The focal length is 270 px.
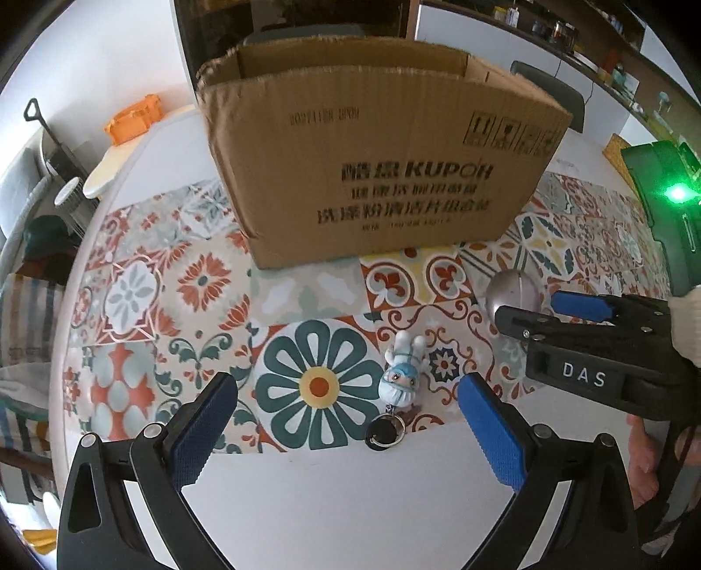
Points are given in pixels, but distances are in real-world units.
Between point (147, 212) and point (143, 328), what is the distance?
6.23 inches

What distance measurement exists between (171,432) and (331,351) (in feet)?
0.433

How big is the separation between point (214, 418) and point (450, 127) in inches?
6.86

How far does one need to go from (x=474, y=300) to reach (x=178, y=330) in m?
0.247

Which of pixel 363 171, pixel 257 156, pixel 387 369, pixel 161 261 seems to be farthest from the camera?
pixel 161 261

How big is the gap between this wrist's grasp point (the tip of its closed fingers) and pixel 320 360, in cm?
5.8

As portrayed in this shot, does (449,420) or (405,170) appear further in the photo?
(449,420)

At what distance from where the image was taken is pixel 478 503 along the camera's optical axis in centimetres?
13.6

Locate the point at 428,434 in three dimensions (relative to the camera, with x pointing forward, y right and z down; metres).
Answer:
(0.162, 0.055, 0.093)

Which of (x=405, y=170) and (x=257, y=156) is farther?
(x=405, y=170)

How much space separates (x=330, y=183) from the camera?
0.467 ft

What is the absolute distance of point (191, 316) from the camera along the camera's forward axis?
195mm

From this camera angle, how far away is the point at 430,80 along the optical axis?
0.090 metres

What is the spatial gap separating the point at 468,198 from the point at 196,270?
0.234m

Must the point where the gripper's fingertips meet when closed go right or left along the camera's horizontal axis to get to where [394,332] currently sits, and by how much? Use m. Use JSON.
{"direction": "right", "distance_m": 0.035}

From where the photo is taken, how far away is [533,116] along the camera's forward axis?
105 mm

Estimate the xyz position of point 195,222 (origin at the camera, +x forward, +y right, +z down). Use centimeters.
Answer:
(24.1, -15.9, -7.9)

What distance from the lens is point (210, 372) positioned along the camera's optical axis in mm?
176

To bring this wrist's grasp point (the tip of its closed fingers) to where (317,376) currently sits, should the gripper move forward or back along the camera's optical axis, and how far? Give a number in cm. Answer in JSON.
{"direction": "forward", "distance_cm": 4.8}

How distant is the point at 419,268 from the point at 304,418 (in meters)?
0.149

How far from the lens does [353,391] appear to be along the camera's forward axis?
0.176 meters

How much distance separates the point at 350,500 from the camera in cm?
14.1

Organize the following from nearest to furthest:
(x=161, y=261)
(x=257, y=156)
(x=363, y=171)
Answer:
1. (x=257, y=156)
2. (x=363, y=171)
3. (x=161, y=261)

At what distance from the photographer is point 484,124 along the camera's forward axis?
11.4 centimetres

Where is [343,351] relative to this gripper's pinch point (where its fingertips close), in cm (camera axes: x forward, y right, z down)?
(5.6, -0.3, 0.3)

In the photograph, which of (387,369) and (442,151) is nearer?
(442,151)

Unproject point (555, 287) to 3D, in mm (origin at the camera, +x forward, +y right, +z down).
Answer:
(218, 216, -11)
